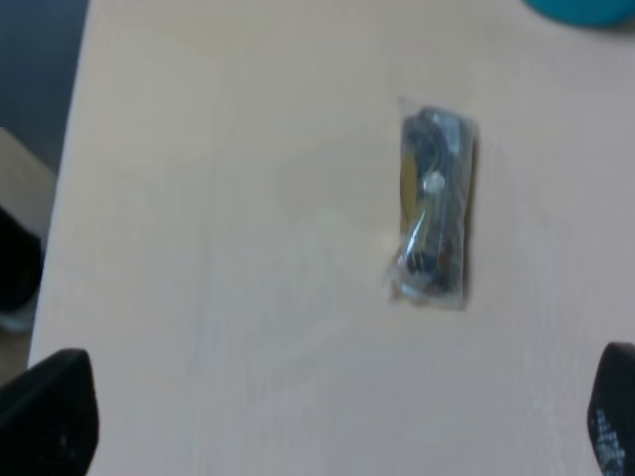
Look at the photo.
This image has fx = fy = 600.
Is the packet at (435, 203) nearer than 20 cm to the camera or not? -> no
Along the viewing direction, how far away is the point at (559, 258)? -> 36.2 cm
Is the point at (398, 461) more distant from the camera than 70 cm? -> no
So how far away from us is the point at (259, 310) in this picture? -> 36.3 cm
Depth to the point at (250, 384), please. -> 34.4 cm
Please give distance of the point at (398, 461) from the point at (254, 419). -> 8.0 cm
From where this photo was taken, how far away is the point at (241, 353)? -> 35.2 cm
